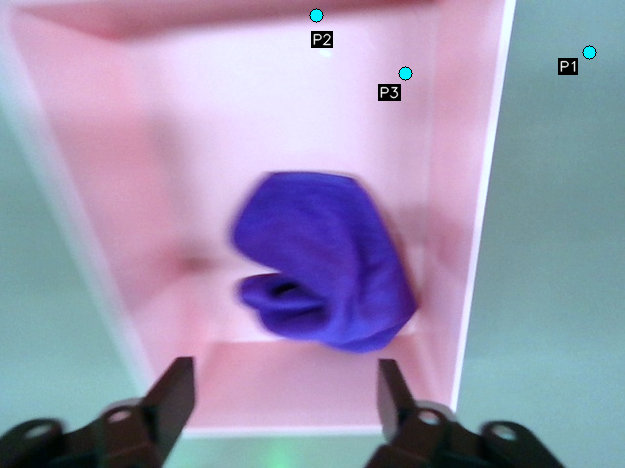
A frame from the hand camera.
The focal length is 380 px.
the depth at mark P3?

270 millimetres

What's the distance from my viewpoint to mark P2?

253 millimetres

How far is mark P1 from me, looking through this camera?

259 millimetres

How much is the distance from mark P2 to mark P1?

190 millimetres

